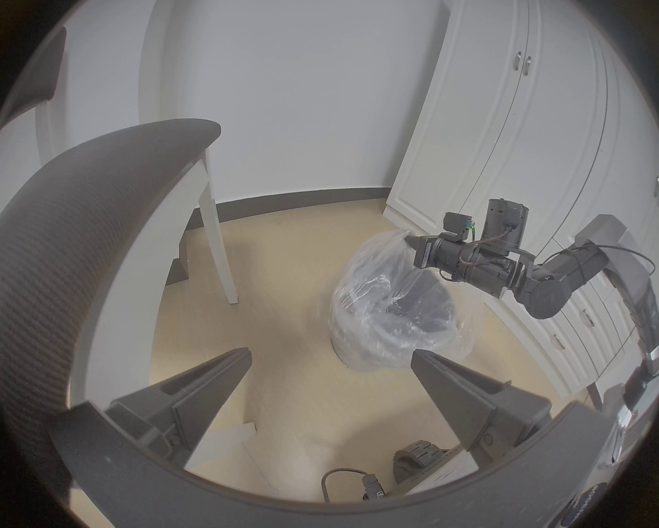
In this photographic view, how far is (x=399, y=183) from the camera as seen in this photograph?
91.6 cm

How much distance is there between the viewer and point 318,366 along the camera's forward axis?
0.404 m

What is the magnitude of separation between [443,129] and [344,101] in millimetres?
478

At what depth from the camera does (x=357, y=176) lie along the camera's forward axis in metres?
1.023

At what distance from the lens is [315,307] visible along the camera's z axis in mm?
527

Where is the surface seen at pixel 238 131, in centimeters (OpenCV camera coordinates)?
(-33.0, -48.8, 51.0)

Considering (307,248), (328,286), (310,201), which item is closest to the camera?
(328,286)

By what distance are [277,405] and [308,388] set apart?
0.263 feet

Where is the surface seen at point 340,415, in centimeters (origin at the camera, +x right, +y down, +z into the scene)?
(2.5, 34.0, 32.6)

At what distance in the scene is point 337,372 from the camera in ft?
1.313

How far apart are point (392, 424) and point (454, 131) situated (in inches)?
43.23

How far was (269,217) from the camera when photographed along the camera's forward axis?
2.679 feet

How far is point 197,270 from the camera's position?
0.519 m

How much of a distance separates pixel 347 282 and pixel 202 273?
0.505 m

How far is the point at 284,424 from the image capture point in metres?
0.291

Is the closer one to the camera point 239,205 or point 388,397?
point 388,397

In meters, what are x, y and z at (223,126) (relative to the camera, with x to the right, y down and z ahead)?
(-0.370, -0.485, 0.466)

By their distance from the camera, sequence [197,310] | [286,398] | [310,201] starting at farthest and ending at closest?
1. [310,201]
2. [197,310]
3. [286,398]

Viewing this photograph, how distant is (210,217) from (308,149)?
0.633 m

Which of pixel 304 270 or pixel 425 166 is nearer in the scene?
pixel 304 270

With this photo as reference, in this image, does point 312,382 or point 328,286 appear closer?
point 312,382

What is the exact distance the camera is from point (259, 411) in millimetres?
300

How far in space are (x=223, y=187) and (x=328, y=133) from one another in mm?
532
